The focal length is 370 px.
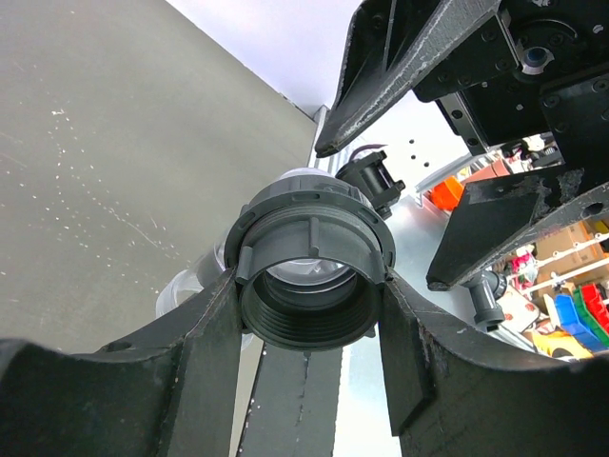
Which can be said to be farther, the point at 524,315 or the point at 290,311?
the point at 524,315

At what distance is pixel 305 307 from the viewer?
0.494 ft

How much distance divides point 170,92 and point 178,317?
500 millimetres

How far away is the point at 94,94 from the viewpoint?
0.435 meters

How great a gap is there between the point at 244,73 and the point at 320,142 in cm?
57.8

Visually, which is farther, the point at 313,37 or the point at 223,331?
the point at 313,37

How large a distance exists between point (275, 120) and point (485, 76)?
1.695ft

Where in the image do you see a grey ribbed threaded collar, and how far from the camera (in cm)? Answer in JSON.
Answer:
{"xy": [314, 249], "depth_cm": 11.5}

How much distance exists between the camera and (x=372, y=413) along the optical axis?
47.9 cm

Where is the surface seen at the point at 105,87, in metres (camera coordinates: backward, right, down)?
(-0.450, -0.250, -0.173)

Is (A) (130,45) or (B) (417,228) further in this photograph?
(B) (417,228)

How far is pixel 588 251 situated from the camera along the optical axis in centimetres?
312.4

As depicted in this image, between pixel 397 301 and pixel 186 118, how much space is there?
483 millimetres

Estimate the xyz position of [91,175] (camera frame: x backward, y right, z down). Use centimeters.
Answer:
(-38.8, -22.9, -5.6)

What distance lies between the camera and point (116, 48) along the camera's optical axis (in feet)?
1.605

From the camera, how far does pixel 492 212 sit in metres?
0.189

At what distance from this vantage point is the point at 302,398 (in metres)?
0.423

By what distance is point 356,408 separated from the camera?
1.534 ft
